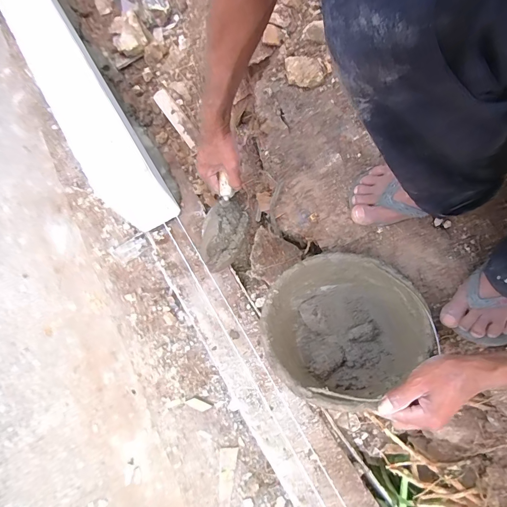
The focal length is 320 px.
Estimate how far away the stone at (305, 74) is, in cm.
59.9
